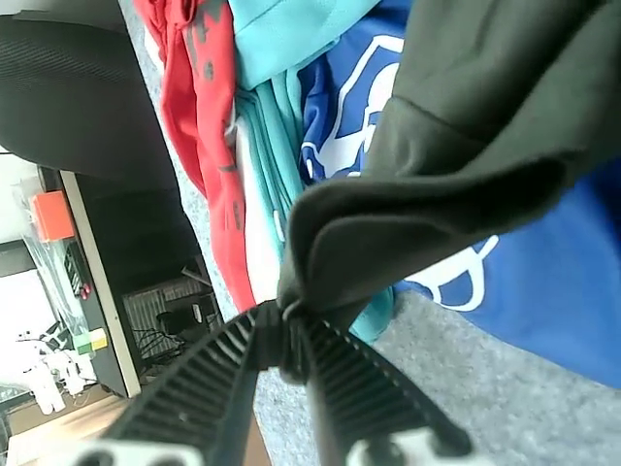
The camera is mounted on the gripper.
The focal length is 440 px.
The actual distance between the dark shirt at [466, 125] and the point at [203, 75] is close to 152 mm.
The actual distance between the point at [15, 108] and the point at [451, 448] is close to 689 mm.
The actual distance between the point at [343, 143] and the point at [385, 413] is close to 168 mm.
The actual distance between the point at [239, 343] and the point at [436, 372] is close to 155 mm.
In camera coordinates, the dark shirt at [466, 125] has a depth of 129 mm.
